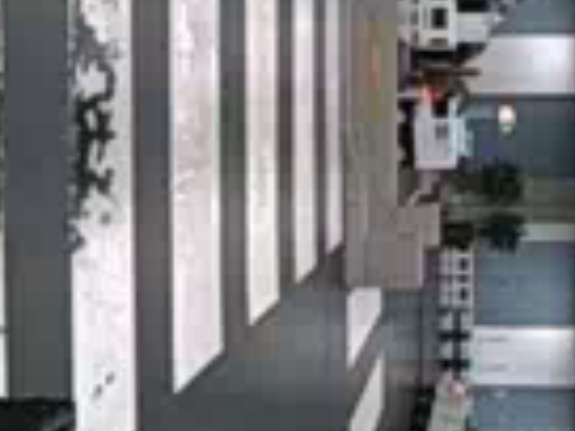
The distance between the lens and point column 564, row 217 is 13.9 metres.
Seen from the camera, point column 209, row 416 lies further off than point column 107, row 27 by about 1.0 metres.
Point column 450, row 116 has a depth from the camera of 9.2 metres.
